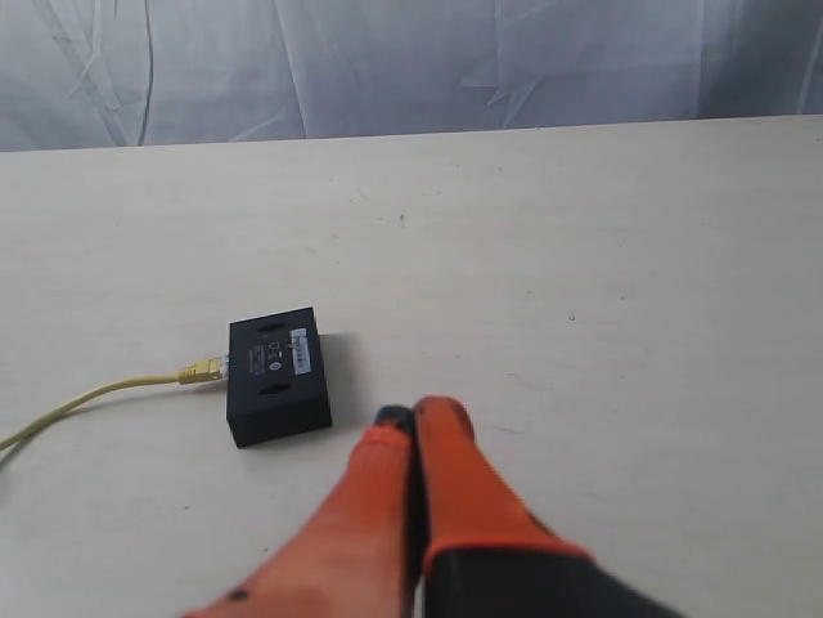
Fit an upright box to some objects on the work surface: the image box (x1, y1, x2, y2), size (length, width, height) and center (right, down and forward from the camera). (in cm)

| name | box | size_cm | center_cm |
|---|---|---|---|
| black rectangular box | [226, 308, 332, 447] | [8.1, 5.3, 2.5] | [-7.8, 4.0, 37.6] |

